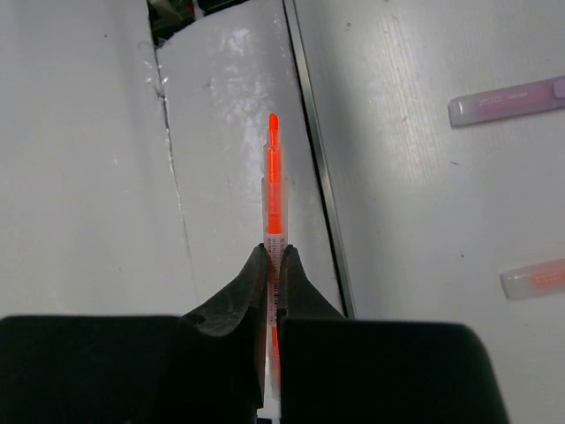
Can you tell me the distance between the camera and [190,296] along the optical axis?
36.4cm

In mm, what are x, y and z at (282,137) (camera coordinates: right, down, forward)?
(-7, -69, 333)

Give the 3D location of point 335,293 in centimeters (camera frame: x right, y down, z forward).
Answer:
(4.1, 7.8, 32.0)

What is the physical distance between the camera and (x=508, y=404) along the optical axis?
287mm

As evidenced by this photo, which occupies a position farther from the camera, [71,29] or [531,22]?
[71,29]

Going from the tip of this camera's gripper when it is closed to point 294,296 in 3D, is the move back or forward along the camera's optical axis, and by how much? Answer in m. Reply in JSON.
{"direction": "back", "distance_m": 0.059}

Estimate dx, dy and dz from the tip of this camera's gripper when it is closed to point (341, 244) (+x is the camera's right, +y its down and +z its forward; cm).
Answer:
(5.3, 1.3, 17.3)

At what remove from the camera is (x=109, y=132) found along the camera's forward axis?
0.39m

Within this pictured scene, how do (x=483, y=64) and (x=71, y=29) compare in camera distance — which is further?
(x=71, y=29)

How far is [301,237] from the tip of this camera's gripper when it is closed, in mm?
180

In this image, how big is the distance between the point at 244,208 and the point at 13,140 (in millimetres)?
318

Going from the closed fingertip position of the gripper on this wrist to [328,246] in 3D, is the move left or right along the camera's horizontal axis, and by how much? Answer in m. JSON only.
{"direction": "right", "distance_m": 0.042}

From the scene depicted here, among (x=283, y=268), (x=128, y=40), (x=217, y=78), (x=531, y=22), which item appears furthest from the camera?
(x=128, y=40)

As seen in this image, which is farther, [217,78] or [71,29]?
[71,29]

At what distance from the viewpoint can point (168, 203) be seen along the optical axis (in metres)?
0.37

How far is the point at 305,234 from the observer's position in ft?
1.07

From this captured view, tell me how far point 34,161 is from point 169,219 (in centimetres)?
19.7

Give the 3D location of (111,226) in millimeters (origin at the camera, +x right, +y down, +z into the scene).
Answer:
(-202, 19, 389)

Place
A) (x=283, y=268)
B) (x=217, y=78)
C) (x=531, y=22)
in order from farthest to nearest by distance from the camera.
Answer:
(x=217, y=78) > (x=531, y=22) > (x=283, y=268)

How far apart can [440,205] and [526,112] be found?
102mm

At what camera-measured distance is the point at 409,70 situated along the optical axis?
1.010 ft

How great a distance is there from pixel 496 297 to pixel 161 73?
392 millimetres

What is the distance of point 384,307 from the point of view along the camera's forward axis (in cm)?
31.3

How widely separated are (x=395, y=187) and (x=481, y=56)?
133 mm

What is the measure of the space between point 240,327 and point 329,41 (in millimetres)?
320

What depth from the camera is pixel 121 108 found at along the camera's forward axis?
1.260ft

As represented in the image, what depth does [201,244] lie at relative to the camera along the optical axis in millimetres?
358
